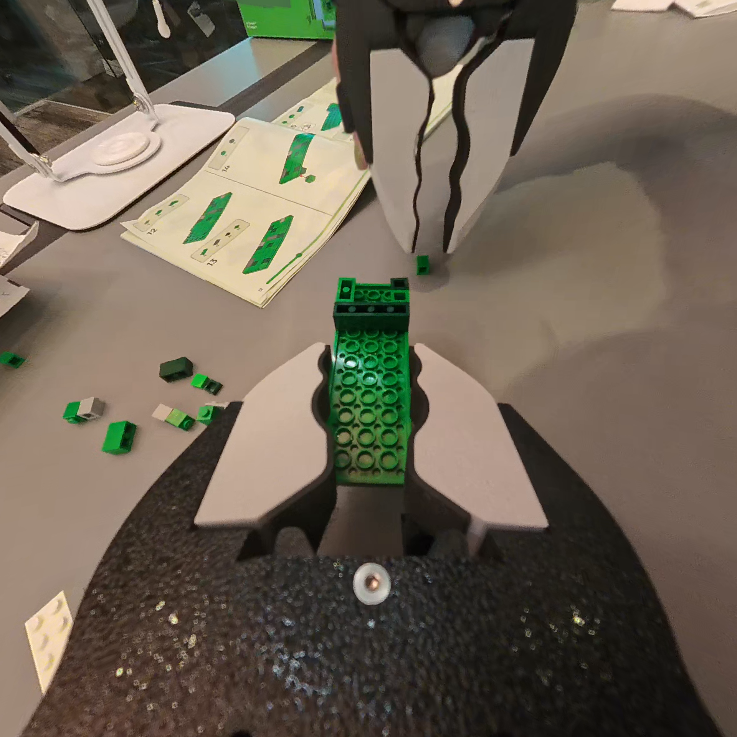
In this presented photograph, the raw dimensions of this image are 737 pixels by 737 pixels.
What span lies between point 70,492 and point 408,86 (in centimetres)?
26.1

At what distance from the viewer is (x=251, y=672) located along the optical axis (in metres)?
0.04

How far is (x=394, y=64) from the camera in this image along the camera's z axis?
13.3 cm

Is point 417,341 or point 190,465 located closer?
point 190,465

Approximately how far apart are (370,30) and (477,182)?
0.255 feet

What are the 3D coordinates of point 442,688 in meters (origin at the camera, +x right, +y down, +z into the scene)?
(0.009, 0.041, 0.040)

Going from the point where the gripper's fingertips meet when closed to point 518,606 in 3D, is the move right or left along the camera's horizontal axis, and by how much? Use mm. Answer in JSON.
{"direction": "right", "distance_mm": 23}

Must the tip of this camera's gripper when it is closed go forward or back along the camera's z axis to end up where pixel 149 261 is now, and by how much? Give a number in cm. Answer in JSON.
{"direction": "forward", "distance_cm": 11.0}

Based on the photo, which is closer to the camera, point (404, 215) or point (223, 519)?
point (223, 519)

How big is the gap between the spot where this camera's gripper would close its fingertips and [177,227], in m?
0.24

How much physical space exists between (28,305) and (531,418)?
0.37 metres

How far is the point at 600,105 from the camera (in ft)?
0.97

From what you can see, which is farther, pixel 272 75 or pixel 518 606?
pixel 272 75

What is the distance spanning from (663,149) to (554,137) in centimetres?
8.3

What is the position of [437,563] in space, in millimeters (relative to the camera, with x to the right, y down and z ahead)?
(12, 33, 52)

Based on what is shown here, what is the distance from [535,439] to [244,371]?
6.45 inches

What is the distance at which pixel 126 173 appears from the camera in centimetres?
32.6

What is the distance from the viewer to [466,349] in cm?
18.2

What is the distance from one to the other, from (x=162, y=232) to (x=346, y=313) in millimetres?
242

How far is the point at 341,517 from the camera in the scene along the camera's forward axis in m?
0.14

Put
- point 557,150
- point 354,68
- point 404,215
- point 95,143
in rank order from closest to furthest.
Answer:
1. point 354,68
2. point 404,215
3. point 557,150
4. point 95,143

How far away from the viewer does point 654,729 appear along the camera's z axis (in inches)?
1.45

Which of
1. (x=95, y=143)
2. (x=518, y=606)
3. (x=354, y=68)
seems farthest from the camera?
(x=95, y=143)

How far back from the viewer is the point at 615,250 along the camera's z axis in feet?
0.68

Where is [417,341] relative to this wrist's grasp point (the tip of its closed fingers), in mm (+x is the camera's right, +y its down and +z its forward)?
(30, -7, 44)

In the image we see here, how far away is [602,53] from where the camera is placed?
0.35 metres

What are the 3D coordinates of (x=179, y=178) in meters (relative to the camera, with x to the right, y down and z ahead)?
(-0.193, -0.194, 0.317)
